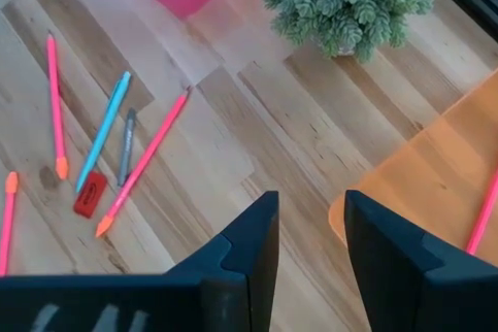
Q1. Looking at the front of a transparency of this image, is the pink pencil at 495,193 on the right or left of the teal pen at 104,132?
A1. right

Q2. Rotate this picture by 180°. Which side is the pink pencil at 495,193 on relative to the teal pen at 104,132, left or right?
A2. left

